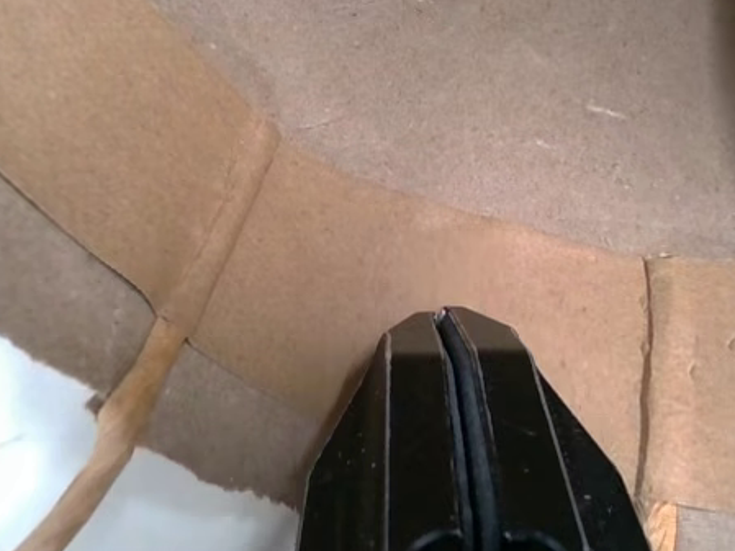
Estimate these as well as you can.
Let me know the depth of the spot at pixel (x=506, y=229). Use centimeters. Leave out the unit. 11.2
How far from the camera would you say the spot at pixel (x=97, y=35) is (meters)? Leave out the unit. 0.105
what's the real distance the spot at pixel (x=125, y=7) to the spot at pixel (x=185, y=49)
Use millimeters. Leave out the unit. 11
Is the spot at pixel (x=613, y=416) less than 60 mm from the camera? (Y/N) N
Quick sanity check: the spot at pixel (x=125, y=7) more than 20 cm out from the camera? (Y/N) N
